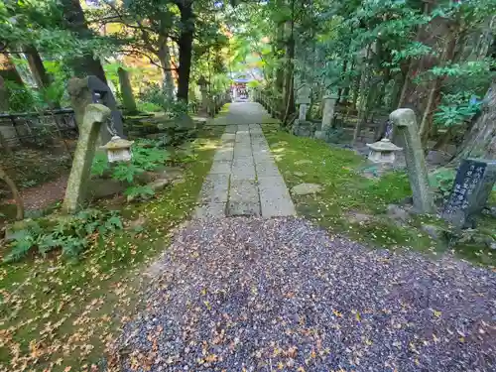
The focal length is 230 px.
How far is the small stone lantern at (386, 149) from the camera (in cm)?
248.4
